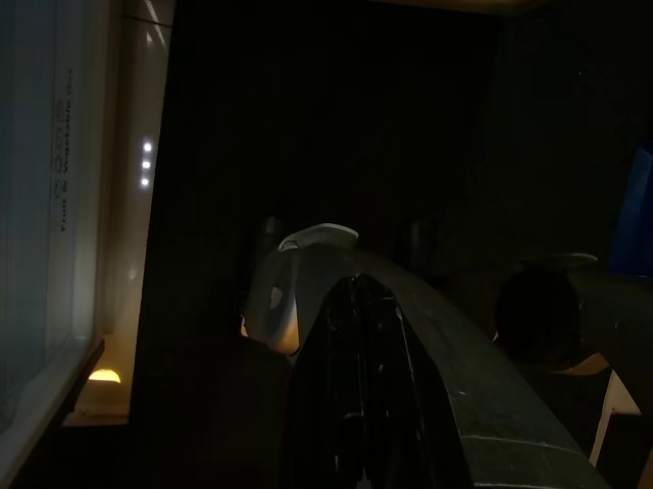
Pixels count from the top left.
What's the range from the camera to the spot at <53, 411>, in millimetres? 347
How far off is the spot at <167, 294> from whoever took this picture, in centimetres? 60.9
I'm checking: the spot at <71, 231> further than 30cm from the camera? Yes.
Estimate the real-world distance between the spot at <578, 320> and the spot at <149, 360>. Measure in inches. 22.4
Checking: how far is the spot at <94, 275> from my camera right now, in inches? 17.2
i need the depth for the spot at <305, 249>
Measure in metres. 0.283
